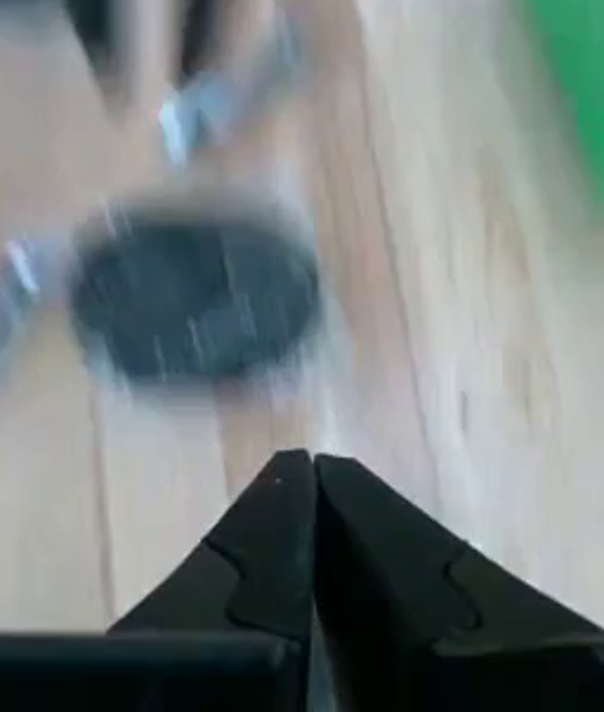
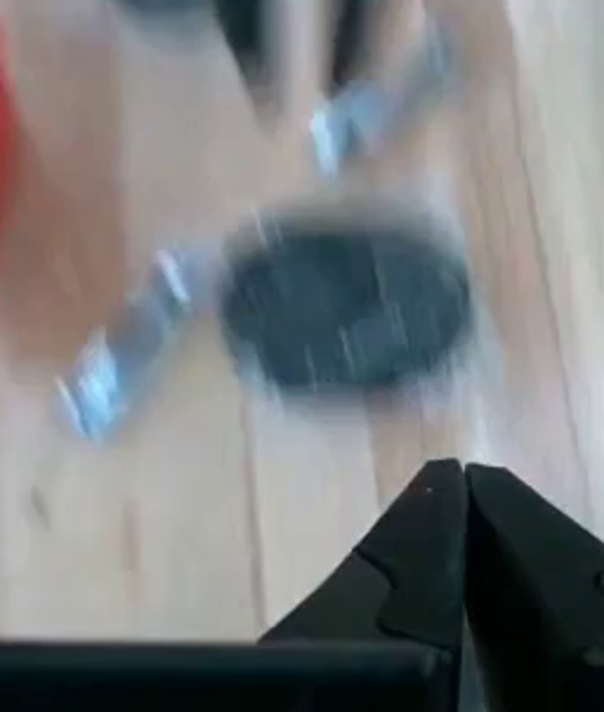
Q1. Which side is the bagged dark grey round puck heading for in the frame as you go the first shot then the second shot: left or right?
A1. right

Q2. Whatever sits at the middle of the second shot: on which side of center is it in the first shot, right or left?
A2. left

